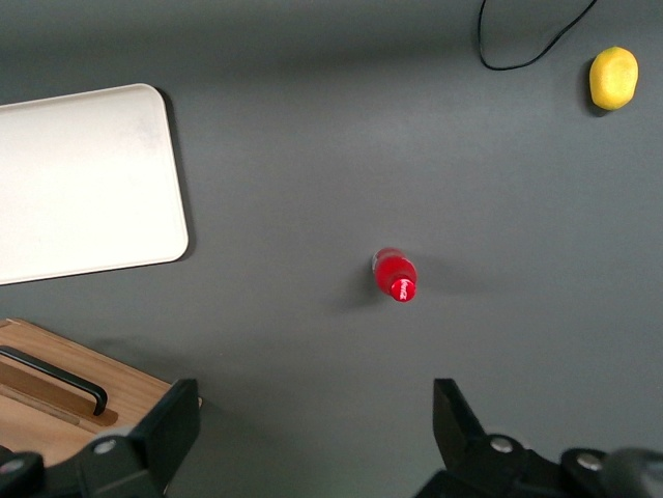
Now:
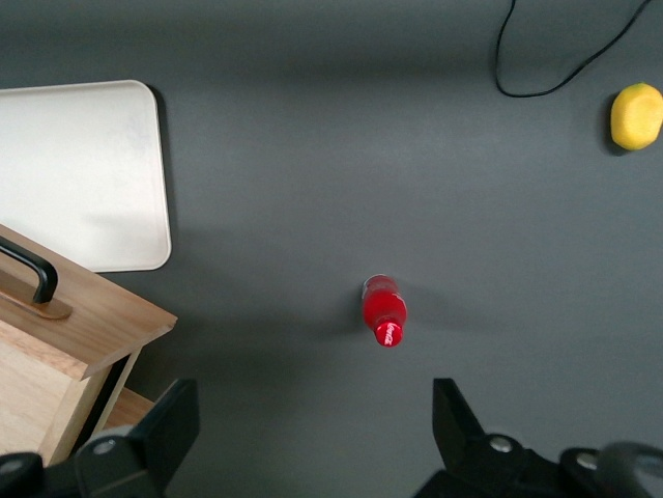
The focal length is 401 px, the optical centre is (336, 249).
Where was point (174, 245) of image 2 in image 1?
[191, 236]
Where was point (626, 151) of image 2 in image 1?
[606, 112]
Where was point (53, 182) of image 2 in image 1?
[72, 186]
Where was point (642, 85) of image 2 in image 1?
[615, 48]
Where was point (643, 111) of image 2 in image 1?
[619, 72]
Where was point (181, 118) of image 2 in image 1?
[189, 116]
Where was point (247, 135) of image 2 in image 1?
[251, 126]
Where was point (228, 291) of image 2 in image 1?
[245, 275]
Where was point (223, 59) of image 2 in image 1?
[224, 57]
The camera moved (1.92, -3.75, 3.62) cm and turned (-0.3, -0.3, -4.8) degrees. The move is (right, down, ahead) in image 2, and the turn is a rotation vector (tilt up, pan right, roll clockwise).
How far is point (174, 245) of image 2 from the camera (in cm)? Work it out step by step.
In image 1: (191, 236)
Lens distortion: small
Without the rotation = (191, 236) rotated by (0.3, 0.3, 4.8) degrees = (195, 222)
Shift in y = 222 − 245 = -23 px
Pixels from centre = 222 − 249 = -27 px
Depth = (focal length × move down − pixels from centre × move ahead) / shift = (401 × (-3.75) − (-27) × 3.62) / (-23) = (-1503.75 − (-97.74)) / (-23) = -1406.01 / (-23) = 61.1 cm
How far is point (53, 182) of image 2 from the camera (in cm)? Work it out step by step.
In image 1: (72, 186)
Lens distortion: small
Without the rotation = (72, 186) rotated by (0.3, 0.3, 4.8) degrees = (81, 162)
Shift in x = 81 − 53 = 28 px
Pixels from centre = 81 − 336 = -255 px
Depth = (focal length × move right − pixels from centre × move ahead) / shift = (401 × 1.92 − (-255) × 3.62) / 28 = (769.92 − (-923.1)) / 28 = 1693.02 / 28 = 60.5 cm
